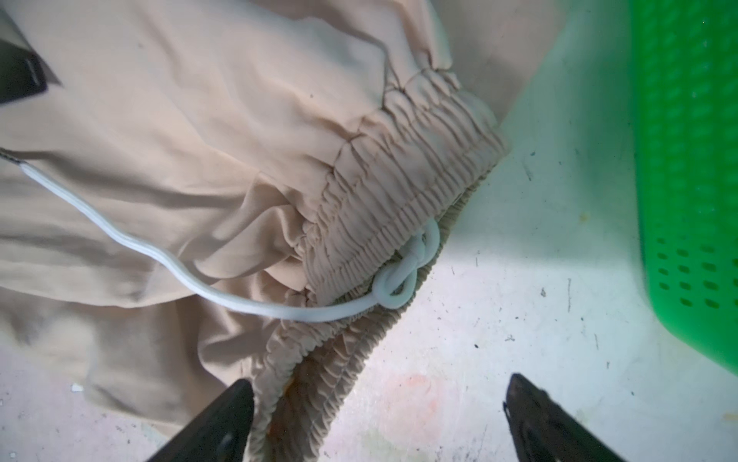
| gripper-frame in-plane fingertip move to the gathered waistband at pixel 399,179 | right by 1.1 cm, up by 6.2 cm |
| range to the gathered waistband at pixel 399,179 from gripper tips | 7.2 cm |
